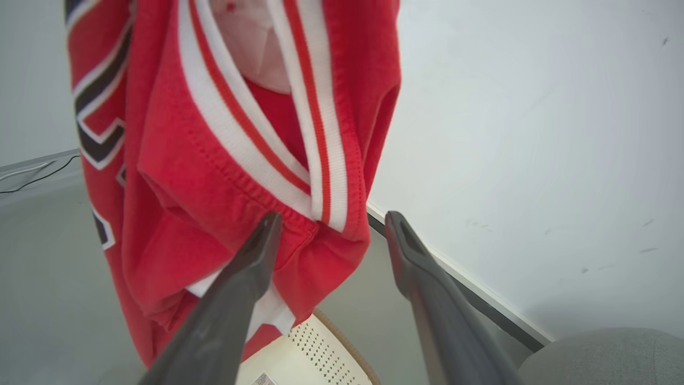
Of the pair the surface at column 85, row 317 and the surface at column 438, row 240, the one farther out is the surface at column 438, row 240.
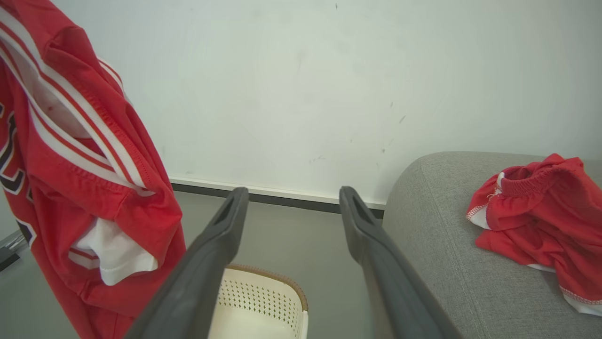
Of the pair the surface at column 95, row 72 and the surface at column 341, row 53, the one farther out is the surface at column 341, row 53.
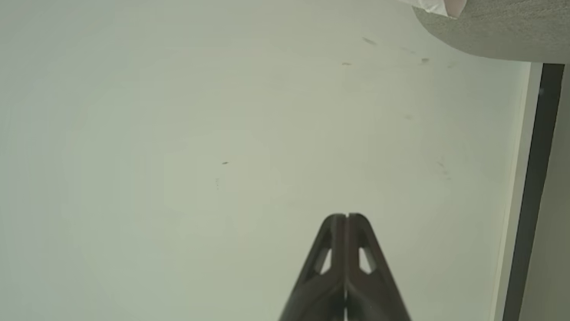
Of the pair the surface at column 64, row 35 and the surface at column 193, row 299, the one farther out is the surface at column 193, row 299.
